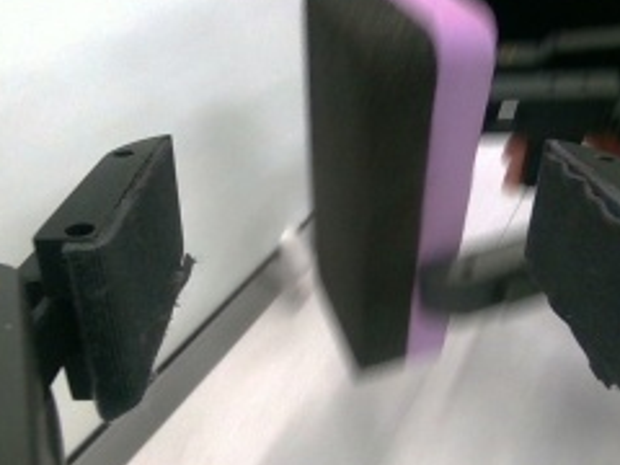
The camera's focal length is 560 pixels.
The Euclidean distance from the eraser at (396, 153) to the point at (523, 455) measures 18.5 cm.
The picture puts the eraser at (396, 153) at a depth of 13.1 cm.
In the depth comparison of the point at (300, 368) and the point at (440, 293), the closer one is the point at (440, 293).
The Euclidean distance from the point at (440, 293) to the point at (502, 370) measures 15.6 cm.
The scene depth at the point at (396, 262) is 14.7 cm.
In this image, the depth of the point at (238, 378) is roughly 24.4 cm.
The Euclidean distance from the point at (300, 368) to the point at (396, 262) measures 12.3 cm.
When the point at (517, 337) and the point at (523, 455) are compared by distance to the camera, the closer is the point at (523, 455).
